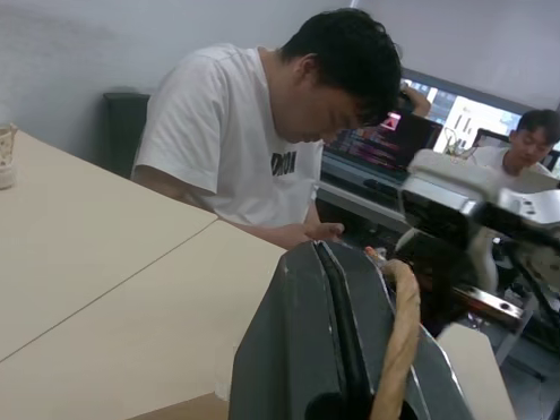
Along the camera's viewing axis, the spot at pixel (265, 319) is 7.5 cm out.
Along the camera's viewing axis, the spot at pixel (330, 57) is 80.9 cm out.
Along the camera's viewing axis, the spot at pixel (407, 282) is 7.4 cm out.
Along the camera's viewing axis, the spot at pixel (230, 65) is 88.3 cm out.
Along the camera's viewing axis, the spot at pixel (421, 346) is 6.3 cm out.
